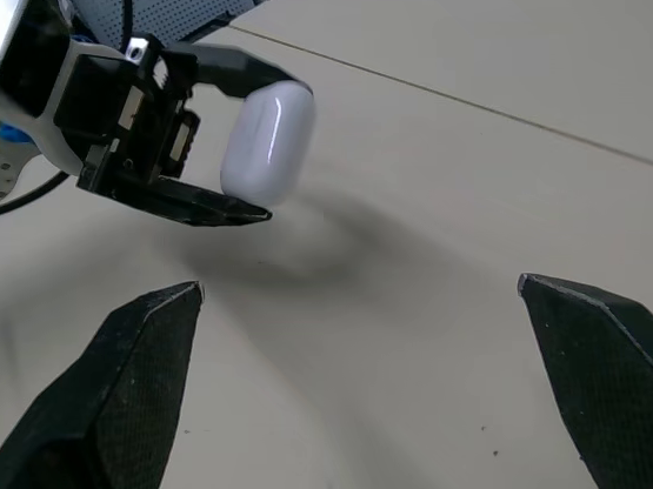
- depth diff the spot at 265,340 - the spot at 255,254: -4.6 centimetres
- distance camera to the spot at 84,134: 18.2 centimetres
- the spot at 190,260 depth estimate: 27.1 centimetres
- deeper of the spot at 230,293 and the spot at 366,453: the spot at 230,293
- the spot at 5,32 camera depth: 13.7 centimetres
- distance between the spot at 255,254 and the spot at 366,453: 12.9 centimetres
